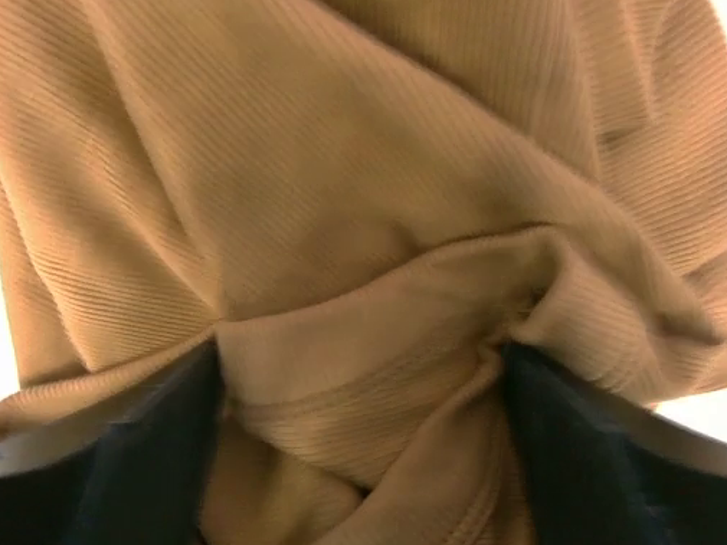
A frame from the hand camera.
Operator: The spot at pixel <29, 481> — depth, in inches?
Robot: 2.5 inches.
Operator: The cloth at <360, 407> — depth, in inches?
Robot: 4.9 inches.
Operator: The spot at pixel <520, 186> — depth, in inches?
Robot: 4.4 inches.
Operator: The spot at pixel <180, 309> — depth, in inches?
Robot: 5.0 inches.
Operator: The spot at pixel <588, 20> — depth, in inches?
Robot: 4.5 inches.
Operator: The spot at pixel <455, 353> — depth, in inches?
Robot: 5.0 inches.
